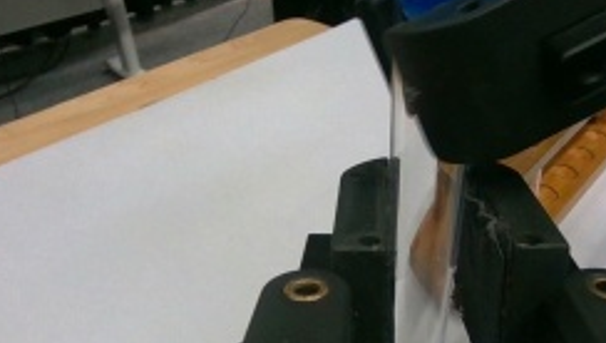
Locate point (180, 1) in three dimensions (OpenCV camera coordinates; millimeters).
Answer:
(-524, -742, 2468)

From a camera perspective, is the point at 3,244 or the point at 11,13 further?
the point at 11,13

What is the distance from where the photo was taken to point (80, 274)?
322 millimetres

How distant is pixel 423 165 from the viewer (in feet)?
0.243

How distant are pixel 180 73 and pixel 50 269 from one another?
0.291 meters

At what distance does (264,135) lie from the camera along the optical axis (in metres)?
0.432

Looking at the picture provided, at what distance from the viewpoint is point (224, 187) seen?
38.1 cm

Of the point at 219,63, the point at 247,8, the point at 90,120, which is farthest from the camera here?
the point at 247,8

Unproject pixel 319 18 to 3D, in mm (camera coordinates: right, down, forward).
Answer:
(49, -415, 1486)

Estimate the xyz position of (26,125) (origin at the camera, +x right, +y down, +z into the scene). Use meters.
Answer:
(-0.236, -0.039, 0.502)

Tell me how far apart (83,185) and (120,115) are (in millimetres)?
130

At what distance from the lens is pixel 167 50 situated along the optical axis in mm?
2132

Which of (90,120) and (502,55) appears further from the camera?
(90,120)

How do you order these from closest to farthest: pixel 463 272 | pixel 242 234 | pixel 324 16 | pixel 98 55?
pixel 463 272 < pixel 242 234 < pixel 324 16 < pixel 98 55

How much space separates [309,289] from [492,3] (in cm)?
4.2

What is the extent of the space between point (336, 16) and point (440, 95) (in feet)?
4.710

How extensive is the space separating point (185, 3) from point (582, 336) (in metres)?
2.630

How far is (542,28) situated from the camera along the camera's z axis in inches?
2.63

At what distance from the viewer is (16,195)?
0.388 meters

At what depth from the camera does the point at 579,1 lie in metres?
0.069

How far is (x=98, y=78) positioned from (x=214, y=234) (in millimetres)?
1773

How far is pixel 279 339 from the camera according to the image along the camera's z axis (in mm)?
62

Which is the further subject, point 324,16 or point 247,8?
point 247,8
